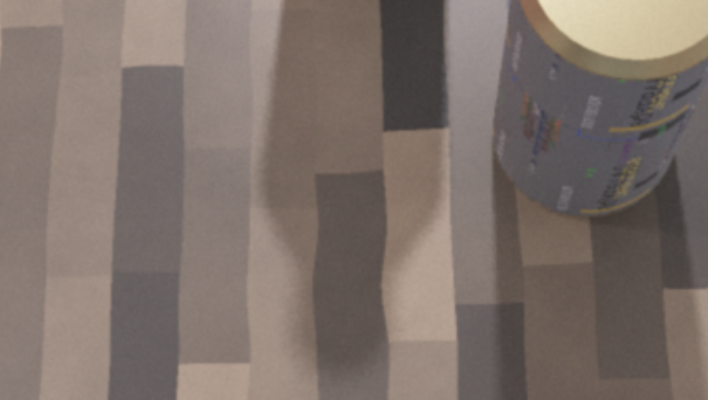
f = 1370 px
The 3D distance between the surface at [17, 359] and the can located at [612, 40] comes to 24 centimeters.
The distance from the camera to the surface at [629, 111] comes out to 41 centimeters.
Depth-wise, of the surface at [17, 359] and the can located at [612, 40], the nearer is the can located at [612, 40].
